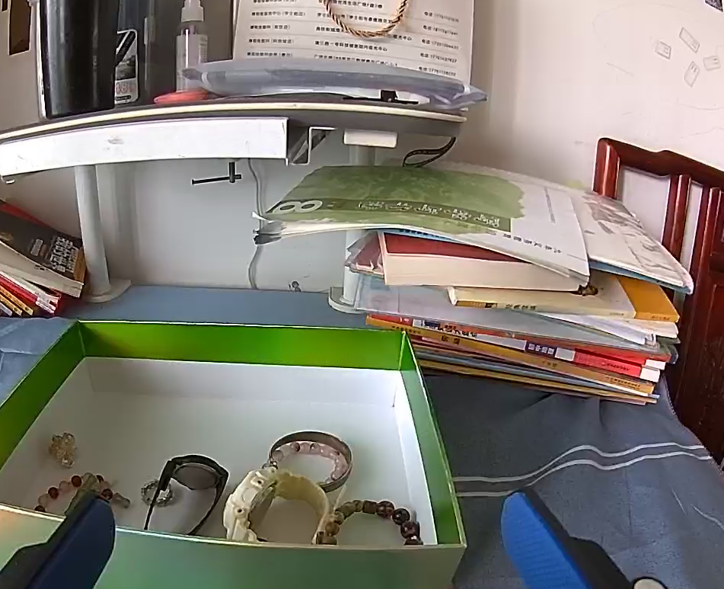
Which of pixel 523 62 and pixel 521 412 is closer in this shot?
pixel 521 412

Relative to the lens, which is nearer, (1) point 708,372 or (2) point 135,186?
(2) point 135,186

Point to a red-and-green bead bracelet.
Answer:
(82, 488)

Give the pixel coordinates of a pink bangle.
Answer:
(312,461)

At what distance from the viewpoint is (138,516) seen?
252mm

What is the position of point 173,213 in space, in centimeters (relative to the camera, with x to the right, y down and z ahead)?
(-25.6, -11.7, 60.5)

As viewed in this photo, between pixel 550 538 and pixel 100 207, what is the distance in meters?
0.68

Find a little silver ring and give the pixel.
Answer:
(151, 491)

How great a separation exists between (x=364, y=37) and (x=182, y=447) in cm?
40.8

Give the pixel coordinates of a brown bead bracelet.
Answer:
[381, 509]

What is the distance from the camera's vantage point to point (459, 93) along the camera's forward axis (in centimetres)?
34.3

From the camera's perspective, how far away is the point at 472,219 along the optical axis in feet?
1.15

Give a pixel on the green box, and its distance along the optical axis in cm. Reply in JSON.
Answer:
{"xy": [242, 583], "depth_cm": 18.1}

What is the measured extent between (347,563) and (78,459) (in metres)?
0.23

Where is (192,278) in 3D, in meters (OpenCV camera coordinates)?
(-0.241, -0.027, 0.641)

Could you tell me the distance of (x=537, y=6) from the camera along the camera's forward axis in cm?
50.9

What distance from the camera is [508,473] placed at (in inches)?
12.44

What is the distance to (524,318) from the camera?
1.249 ft

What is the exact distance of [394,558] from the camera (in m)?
0.18

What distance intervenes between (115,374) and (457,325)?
0.29 meters

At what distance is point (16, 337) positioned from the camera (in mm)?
429

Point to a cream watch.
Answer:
[276, 507]

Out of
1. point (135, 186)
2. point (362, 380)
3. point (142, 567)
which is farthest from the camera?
point (135, 186)
